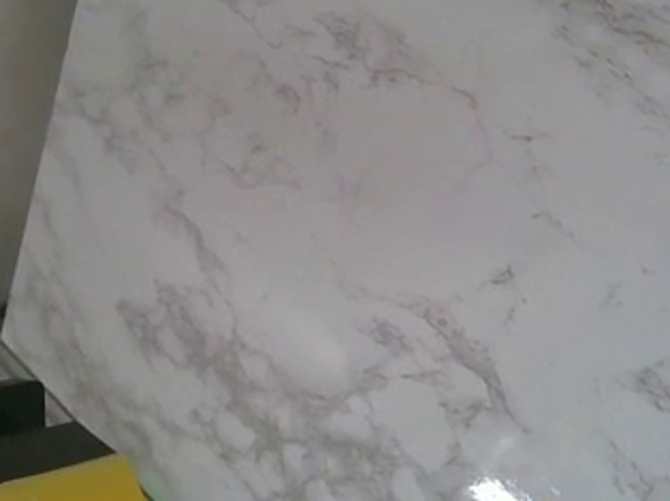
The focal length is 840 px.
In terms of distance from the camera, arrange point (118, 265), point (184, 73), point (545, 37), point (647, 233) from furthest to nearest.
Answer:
point (118, 265) → point (184, 73) → point (545, 37) → point (647, 233)

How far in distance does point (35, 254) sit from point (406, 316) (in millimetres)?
412

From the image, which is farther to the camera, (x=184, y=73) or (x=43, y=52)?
(x=43, y=52)

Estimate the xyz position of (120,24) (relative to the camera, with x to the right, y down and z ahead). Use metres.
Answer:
(-0.173, -0.182, 0.661)

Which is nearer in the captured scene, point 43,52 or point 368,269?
point 368,269

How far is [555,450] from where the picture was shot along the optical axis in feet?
1.371

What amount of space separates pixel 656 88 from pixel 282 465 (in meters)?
0.315

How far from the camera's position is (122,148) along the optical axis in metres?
0.657

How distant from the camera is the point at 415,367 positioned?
472mm

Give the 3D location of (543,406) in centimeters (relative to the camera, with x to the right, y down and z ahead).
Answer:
(10.1, 7.6, 42.2)

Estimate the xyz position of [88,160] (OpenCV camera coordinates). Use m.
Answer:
(-0.206, -0.075, 0.689)

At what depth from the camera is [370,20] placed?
0.494m

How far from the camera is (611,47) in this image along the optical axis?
1.310ft

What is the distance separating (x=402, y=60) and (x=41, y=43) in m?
0.426

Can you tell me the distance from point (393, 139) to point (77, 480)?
36.6cm

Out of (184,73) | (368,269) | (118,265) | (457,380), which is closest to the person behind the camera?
(457,380)

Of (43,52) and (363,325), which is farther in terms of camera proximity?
(43,52)

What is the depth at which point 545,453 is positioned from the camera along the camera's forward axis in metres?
0.421

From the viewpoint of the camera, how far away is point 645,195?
389 millimetres

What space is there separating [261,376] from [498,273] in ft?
0.617

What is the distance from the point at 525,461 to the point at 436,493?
0.193 feet

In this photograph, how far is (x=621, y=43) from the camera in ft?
1.300

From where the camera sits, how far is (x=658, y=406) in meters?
0.386
